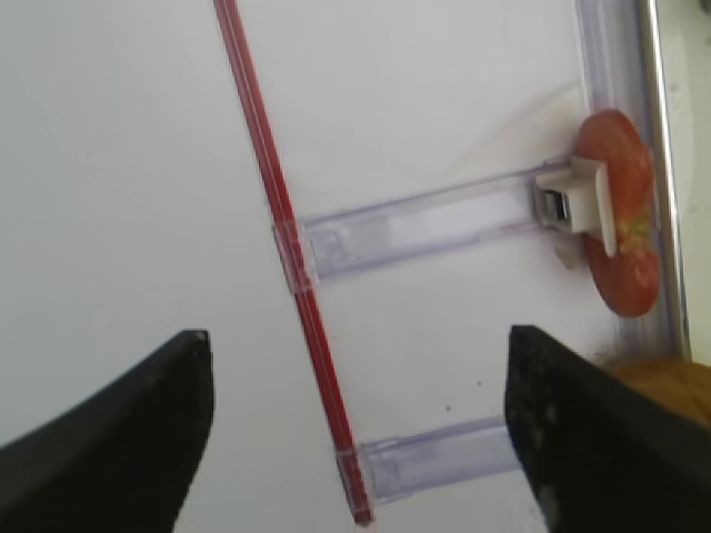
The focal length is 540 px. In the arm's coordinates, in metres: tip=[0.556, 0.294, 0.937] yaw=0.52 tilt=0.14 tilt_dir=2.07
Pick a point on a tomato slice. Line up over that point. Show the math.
Tomato slice: at (626, 278)
Where the gripper would land: (354, 219)
Error right in the picture ≈ 0.117 m
Error up in the picture ≈ -0.015 m
Picture right, in the arm's axes = (cos(yaw), sin(yaw)) = (cos(0.52), sin(0.52)) = (0.868, 0.497)
Picture up, in the arm's axes = (-sin(yaw), cos(yaw)) = (-0.497, 0.868)
Move = error right × picture right + error up × picture up = 0.117 × (0.868, 0.497) + (-0.015) × (-0.497, 0.868) = (0.109, 0.045) m
New position = tip + move = (0.556, 0.294) + (0.109, 0.045) = (0.665, 0.339) m
Distance to move = √(0.109² + 0.045²) = 0.118 m
Lined up to begin with (within 0.02 m)? 0.118 ≥ 0.02, so no
